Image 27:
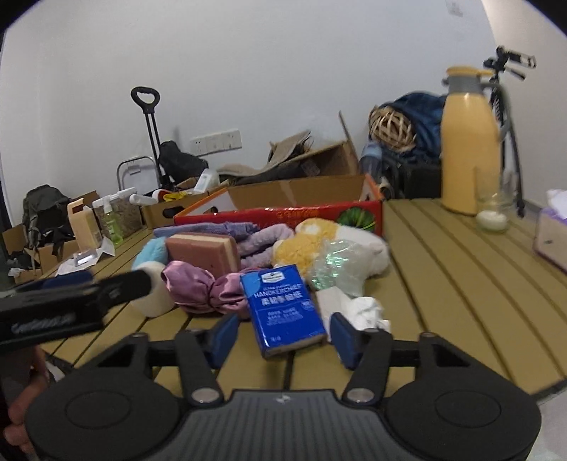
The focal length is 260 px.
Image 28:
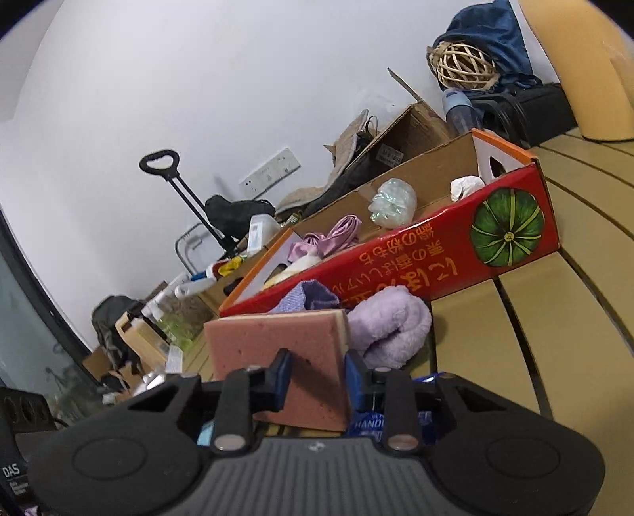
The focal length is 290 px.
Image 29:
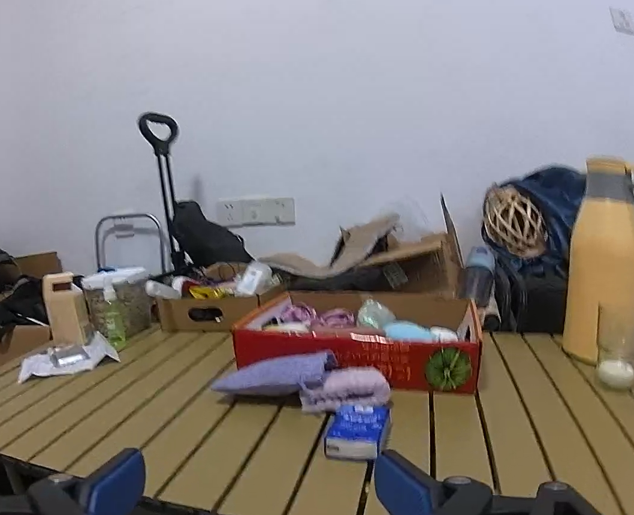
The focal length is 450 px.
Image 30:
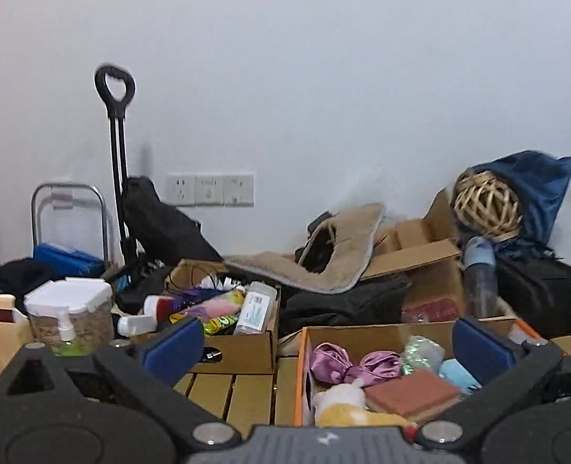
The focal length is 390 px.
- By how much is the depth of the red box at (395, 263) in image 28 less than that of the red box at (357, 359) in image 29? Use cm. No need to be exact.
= 33
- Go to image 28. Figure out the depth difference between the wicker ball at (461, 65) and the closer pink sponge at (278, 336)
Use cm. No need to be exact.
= 40
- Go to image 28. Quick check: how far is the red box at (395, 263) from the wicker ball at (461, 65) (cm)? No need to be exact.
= 75
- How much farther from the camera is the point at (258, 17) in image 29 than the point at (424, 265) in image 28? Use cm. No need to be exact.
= 109
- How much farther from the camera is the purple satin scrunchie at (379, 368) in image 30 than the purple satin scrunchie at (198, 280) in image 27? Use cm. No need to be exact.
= 22
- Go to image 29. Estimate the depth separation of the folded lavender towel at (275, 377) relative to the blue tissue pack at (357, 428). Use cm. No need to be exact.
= 9
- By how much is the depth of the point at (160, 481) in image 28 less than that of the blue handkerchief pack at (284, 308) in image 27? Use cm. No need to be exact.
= 17
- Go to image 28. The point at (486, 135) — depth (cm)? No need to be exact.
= 24
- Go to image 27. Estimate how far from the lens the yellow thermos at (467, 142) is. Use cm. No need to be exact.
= 37
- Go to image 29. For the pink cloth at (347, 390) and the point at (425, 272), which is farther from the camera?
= point at (425, 272)
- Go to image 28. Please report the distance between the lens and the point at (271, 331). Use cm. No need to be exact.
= 16
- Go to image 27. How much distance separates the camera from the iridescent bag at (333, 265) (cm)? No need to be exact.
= 23
